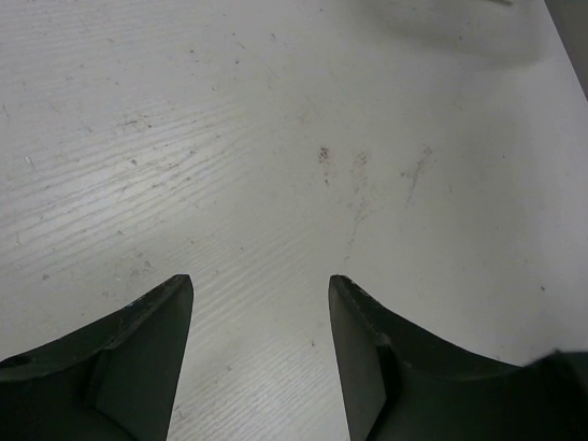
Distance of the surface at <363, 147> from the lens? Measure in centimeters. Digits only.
28.8
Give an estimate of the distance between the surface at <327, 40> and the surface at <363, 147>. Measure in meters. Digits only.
0.077
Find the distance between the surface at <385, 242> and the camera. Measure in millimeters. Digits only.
282
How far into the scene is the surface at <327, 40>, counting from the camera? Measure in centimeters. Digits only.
29.0
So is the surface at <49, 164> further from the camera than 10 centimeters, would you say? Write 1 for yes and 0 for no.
1
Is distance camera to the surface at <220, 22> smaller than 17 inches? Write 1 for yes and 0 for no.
1
